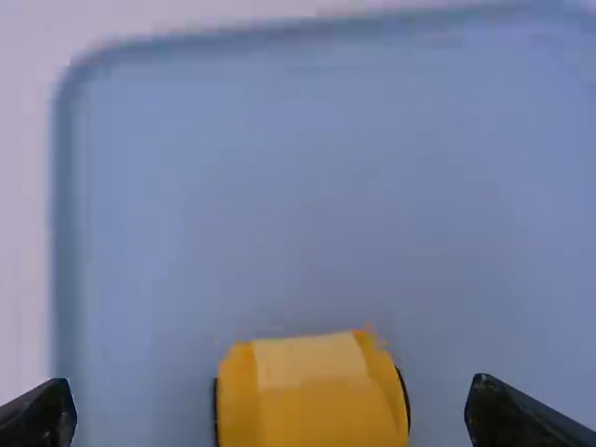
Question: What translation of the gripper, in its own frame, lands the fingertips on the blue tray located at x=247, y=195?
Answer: left 10 mm, up 22 mm and forward 87 mm

